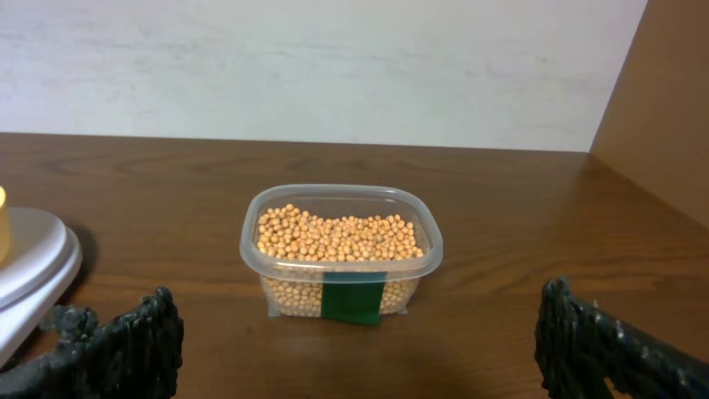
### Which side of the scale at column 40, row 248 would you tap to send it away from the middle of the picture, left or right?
right

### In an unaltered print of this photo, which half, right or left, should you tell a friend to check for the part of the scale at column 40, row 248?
left

